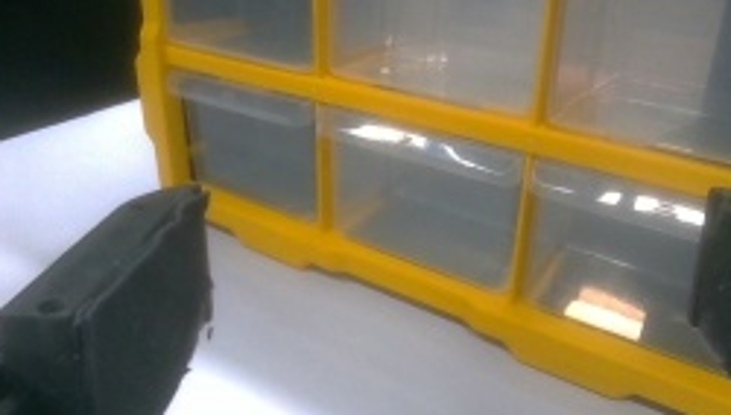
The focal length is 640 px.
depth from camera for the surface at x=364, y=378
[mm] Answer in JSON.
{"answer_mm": 309}
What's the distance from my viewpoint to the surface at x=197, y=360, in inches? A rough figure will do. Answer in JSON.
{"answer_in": 13}
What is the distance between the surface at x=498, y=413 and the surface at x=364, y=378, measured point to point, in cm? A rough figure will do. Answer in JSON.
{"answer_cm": 6}
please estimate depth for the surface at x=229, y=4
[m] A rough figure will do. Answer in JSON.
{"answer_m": 0.36}
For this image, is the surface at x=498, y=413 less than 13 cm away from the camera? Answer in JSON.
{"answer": false}
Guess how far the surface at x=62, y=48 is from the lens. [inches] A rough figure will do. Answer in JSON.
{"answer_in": 24}
